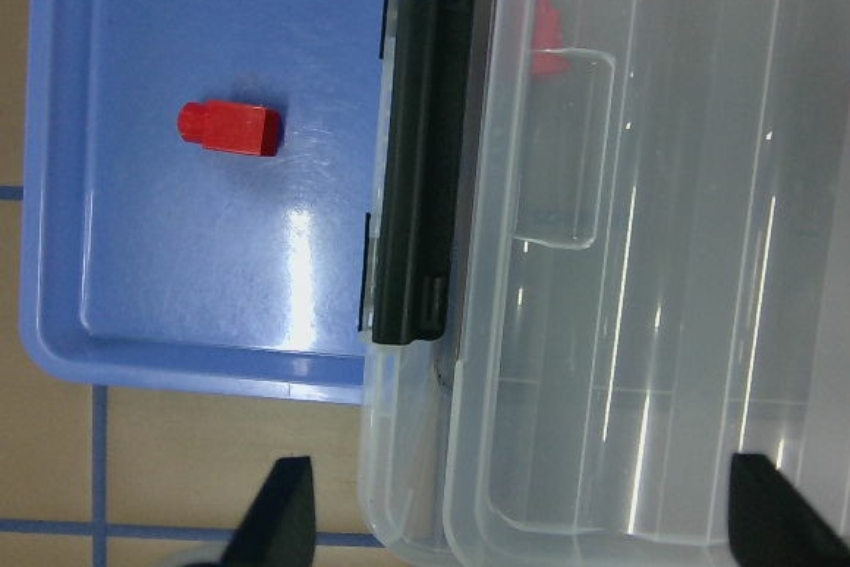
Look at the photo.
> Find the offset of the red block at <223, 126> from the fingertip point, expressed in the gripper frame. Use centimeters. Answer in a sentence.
Your fingertips get to the red block at <223, 126> if you move the hand 16.9 cm left, 8.6 cm up and 27.7 cm forward.
